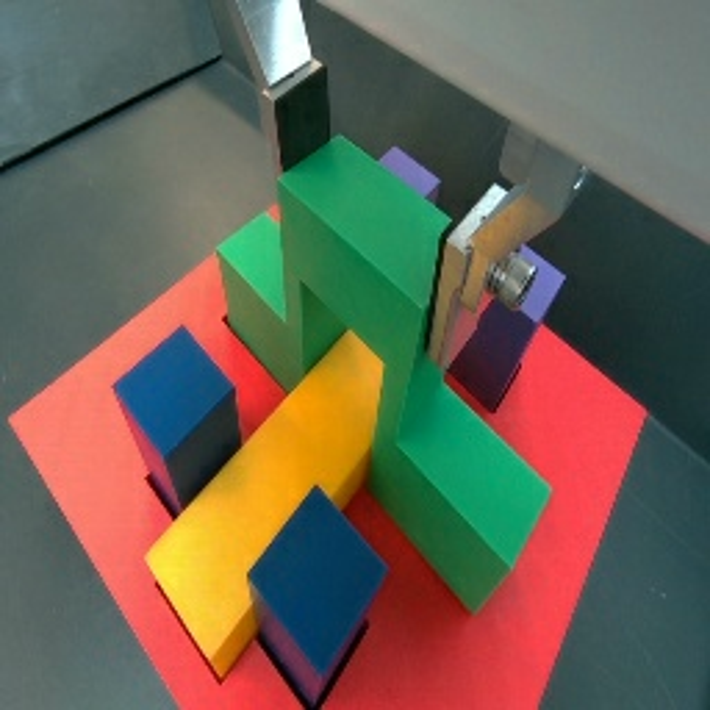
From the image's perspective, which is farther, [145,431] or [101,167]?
[101,167]

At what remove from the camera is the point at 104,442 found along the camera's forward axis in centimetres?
19.6

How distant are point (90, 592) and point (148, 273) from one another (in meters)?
0.165

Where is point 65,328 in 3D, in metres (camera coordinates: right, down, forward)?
(-0.186, -0.013, 0.283)

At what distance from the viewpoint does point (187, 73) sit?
17.17 inches

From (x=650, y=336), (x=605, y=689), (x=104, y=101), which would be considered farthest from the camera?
(x=104, y=101)

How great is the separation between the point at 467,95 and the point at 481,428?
22.3 cm

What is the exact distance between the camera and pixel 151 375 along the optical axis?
151mm

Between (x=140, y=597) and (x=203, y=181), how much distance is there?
268 mm

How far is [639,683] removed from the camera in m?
0.223

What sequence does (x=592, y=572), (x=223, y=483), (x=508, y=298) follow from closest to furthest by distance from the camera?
(x=508, y=298)
(x=223, y=483)
(x=592, y=572)

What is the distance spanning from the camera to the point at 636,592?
0.245 metres

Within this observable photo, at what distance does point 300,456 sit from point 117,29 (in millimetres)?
385

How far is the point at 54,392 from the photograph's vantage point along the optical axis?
20.4cm

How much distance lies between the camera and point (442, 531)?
161mm

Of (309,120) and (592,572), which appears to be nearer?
(309,120)

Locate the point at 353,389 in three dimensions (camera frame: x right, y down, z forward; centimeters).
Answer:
(0.3, 1.2, 18.9)

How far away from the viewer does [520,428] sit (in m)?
0.222

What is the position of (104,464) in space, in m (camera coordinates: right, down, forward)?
(-0.108, 0.037, 0.191)

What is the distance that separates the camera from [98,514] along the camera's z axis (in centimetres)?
18.1

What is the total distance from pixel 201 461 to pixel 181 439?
0.021 m

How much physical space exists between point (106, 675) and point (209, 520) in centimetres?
10.1

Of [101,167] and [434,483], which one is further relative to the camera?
[101,167]
